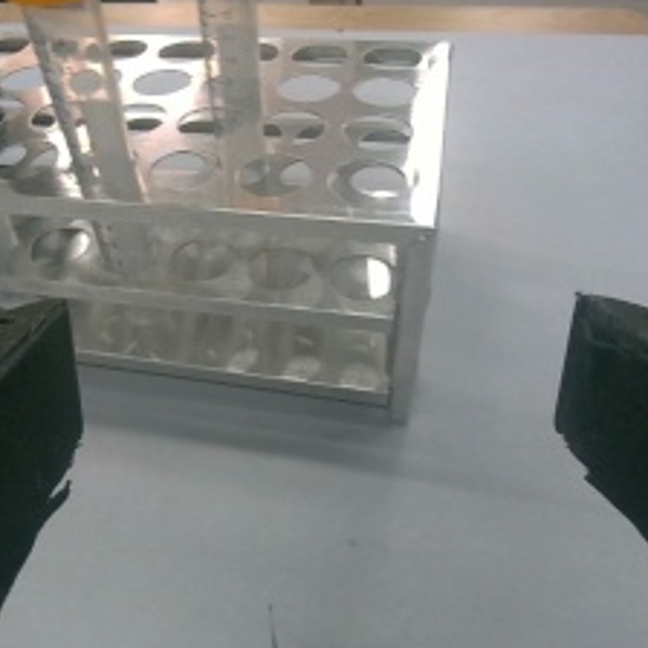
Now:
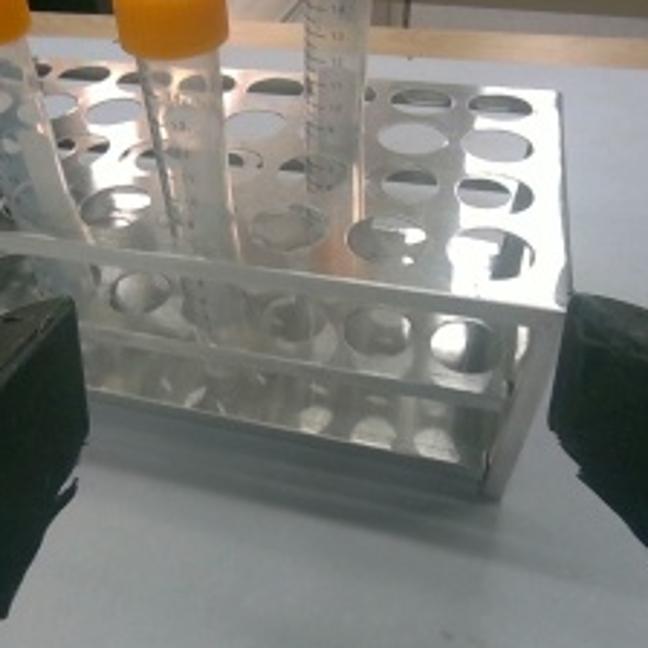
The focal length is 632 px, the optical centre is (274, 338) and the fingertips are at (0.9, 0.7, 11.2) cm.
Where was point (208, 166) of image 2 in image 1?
[105, 114]
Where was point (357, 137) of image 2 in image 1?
[257, 89]
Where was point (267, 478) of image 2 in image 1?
[198, 417]
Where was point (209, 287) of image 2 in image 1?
[120, 231]
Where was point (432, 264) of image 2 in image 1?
[321, 195]
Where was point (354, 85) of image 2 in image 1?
[247, 38]
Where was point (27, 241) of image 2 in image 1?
out of view
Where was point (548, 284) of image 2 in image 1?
[424, 206]
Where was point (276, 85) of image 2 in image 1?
[184, 48]
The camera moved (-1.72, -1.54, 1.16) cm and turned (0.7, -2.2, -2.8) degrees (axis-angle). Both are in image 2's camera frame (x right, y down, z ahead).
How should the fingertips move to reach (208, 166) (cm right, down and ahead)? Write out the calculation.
Match in image 1: (105, 114)
Lens distortion: small
Corrected for the turn = (105, 114) rotated by (-0.7, 2.2, 2.8) degrees = (142, 117)
Parallax in x = 142 - 208 = -66 px
Pixels from centre = 142 - 274 = -132 px
Depth = (focal length * move right - pixels from centre * move ahead) / parallax = (632 * (-1.72) - (-132) * 1.16) / (-66) = (-1087.04 - (-153.12)) / (-66) = -933.92 / (-66) = 14.2 cm
Right of the camera = (x - centre x) * depth / focal length = (208 - 274) * 14.2 / 632 = -1.5 cm
Down from the camera = (y - centre y) * depth / focal length = (166 - 338) * 14.2 / 632 = -3.9 cm
From the fingertips = (right, down, depth) - fingertips = (-1.5, -3.9, 14.2) - (0.9, 0.7, 11.2) = (-2.4, -4.6, 3.0) cm
If I closed now, would that point be between the fingertips? no
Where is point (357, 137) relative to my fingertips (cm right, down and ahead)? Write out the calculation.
Match in image 1: (257, 89)
Lens distortion: small
Corrected for the turn = (257, 89) rotated by (-0.7, 2.2, 2.8) degrees = (293, 98)
Parallax in x = 293 - 357 = -64 px
Pixels from centre = 293 - 274 = 19 px
Depth = (focal length * move right - pixels from centre * move ahead) / parallax = (632 * (-1.72) - 19 * 1.16) / (-64) = (-1087.04 - 22.04) / (-64) = -1109.08 / (-64) = 17.3 cm
Right of the camera = (x - centre x) * depth / focal length = (357 - 274) * 17.3 / 632 = 2.3 cm
Down from the camera = (y - centre y) * depth / focal length = (137 - 338) * 17.3 / 632 = -5.5 cm
From the fingertips = (right, down, depth) - fingertips = (2.3, -5.5, 17.3) - (0.9, 0.7, 11.2) = (1.4, -6.2, 6.1) cm
If I closed now, would that point be between the fingertips? no
